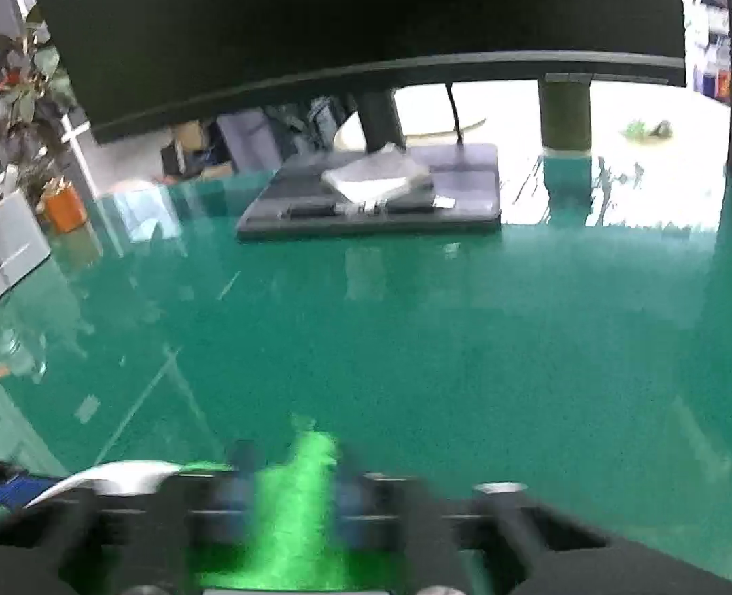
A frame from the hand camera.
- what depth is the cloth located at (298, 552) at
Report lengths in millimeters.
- Looks like 100 millimeters.
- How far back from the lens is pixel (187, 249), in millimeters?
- The camera is 452 millimeters from pixel (187, 249).
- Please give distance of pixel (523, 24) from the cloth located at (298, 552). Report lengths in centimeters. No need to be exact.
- The distance is about 36 centimeters.
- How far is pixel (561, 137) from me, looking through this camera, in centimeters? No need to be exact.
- Depth: 62 centimeters.
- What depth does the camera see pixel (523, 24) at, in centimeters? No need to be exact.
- The camera is 32 centimeters from pixel (523, 24).
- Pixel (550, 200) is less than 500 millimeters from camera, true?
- Yes.
